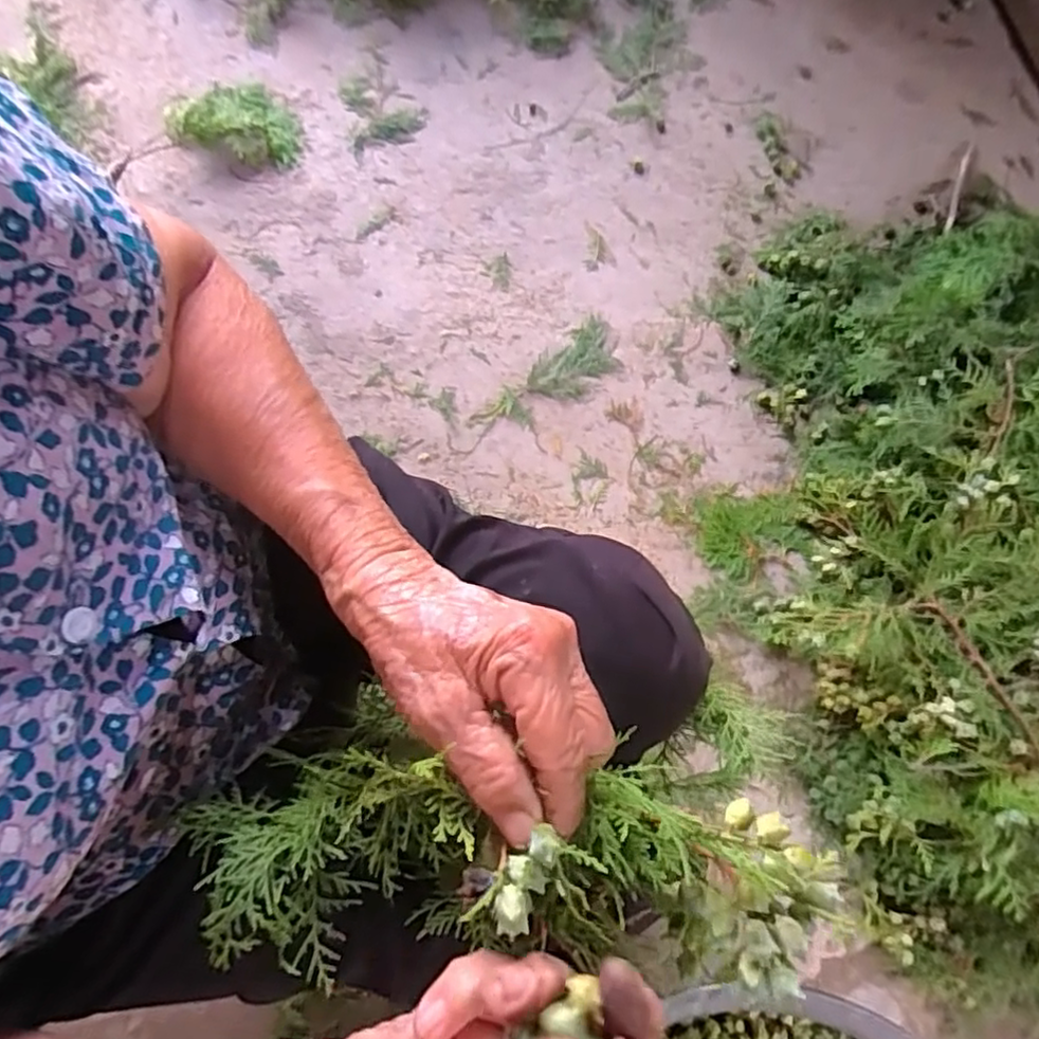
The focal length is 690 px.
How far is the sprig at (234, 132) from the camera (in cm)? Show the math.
Endpoints: (168, 107), (302, 151)
Physical size ≈ 19.4 cm
Size in the image = √((302 - 168)² + (151 - 107)²) = 141 px
Depth = focal length × physical size / size in the image = 690 × 19.4 / 141 = 94.9 cm
